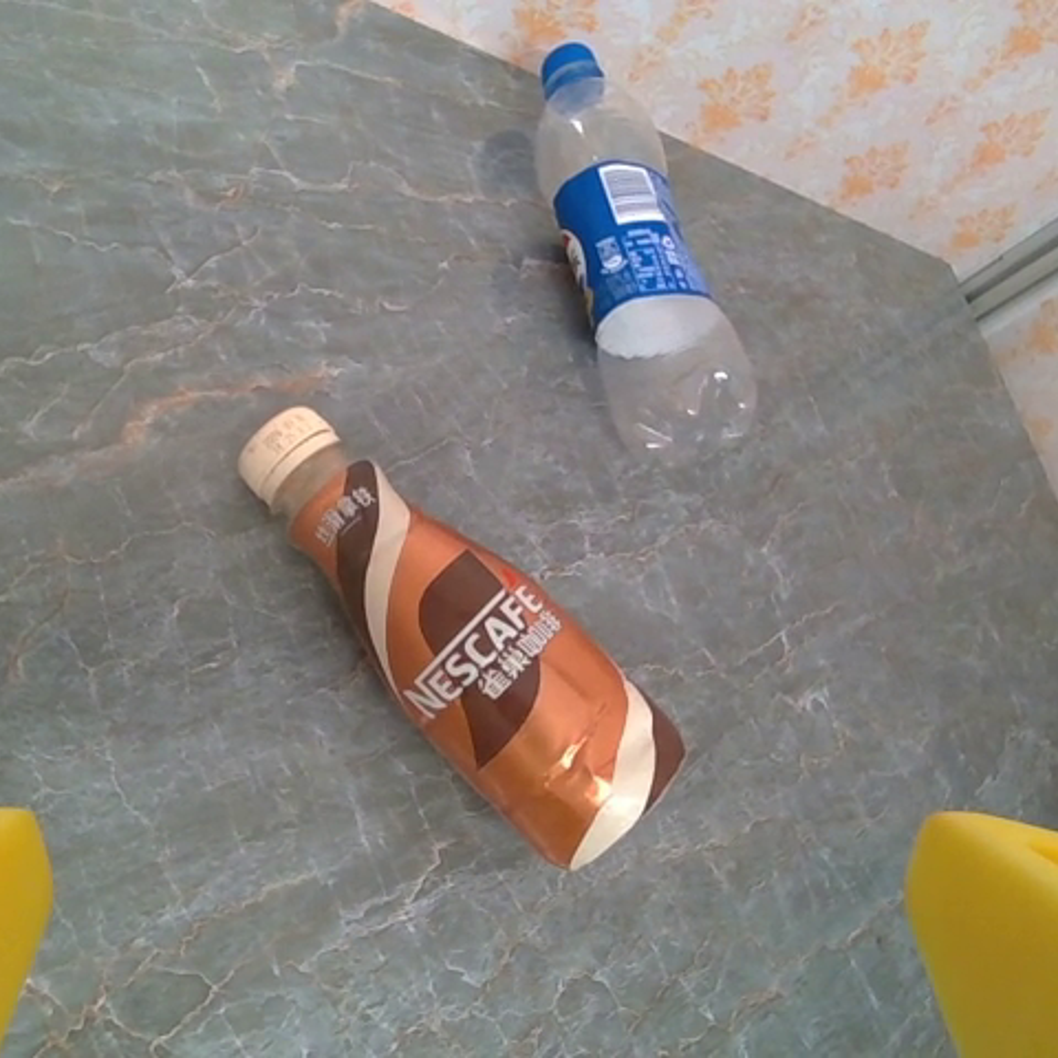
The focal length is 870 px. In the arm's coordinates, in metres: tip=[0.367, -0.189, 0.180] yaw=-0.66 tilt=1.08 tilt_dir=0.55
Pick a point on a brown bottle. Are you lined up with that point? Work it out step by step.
Brown bottle: pixel (488, 666)
Going straight down, the gripper lands at: (120, 947)
Gap right in the picture ≈ 0.075 m
Gap up in the picture ≈ 0.072 m
Picture right, in the arm's axes = (cos(yaw), sin(yaw)) = (cos(-0.66), sin(-0.66)) = (0.790, -0.613)
Picture up, in the arm's axes = (-sin(yaw), cos(yaw)) = (0.613, 0.790)
Move = gap right * picture right + gap up * picture up = 0.075 * (0.790, -0.613) + 0.072 * (0.613, 0.790) = (0.103, 0.011) m
New position = tip + move = (0.367, -0.189) + (0.103, 0.011) = (0.470, -0.178) m
Distance to move = sqrt(0.103^2 + 0.011^2) = 0.104 m
Lined up (within 0.02 m)? 0.104 >= 0.02, so no
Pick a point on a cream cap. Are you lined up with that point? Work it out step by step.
Cream cap: pixel (296, 430)
Going straight down, the gripper lands at: (120, 947)
Gap right in the picture ≈ 0.019 m
Gap up in the picture ≈ 0.145 m
Picture right, in the arm's axes = (cos(yaw), sin(yaw)) = (cos(-0.66), sin(-0.66)) = (0.790, -0.613)
Picture up, in the arm's axes = (-sin(yaw), cos(yaw)) = (0.613, 0.790)
Move = gap right * picture right + gap up * picture up = 0.019 * (0.790, -0.613) + 0.145 * (0.613, 0.790) = (0.104, 0.103) m
New position = tip + move = (0.367, -0.189) + (0.104, 0.103) = (0.471, -0.086) m
Distance to move = sqrt(0.104^2 + 0.103^2) = 0.146 m
Lined up (within 0.02 m)? 0.146 >= 0.02, so no
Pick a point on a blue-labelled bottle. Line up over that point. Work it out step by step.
Blue-labelled bottle: pixel (675, 369)
Going straight down, the gripper lands at: (120, 947)
Gap right in the picture ≈ 0.171 m
Gap up in the picture ≈ 0.223 m
Picture right, in the arm's axes = (cos(yaw), sin(yaw)) = (cos(-0.66), sin(-0.66)) = (0.790, -0.613)
Picture up, in the arm's axes = (-sin(yaw), cos(yaw)) = (0.613, 0.790)
Move = gap right * picture right + gap up * picture up = 0.171 * (0.790, -0.613) + 0.223 * (0.613, 0.790) = (0.272, 0.071) m
New position = tip + move = (0.367, -0.189) + (0.272, 0.071) = (0.639, -0.118) m
Distance to move = sqrt(0.272^2 + 0.071^2) = 0.281 m
Lined up to begin with (within 0.02 m)? 0.281 >= 0.02, so no
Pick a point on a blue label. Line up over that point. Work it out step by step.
Blue label: pixel (616, 210)
Going straight down, the gripper lands at: (120, 947)
Gap right in the picture ≈ 0.147 m
Gap up in the picture ≈ 0.304 m
Picture right, in the arm's axes = (cos(yaw), sin(yaw)) = (cos(-0.66), sin(-0.66)) = (0.790, -0.613)
Picture up, in the arm's axes = (-sin(yaw), cos(yaw)) = (0.613, 0.790)
Move = gap right * picture right + gap up * picture up = 0.147 * (0.790, -0.613) + 0.304 * (0.613, 0.790) = (0.302, 0.150) m
New position = tip + move = (0.367, -0.189) + (0.302, 0.150) = (0.669, -0.039) m
Distance to move = sqrt(0.302^2 + 0.150^2) = 0.337 m
Lined up to begin with (within 0.02 m)? 0.337 >= 0.02, so no
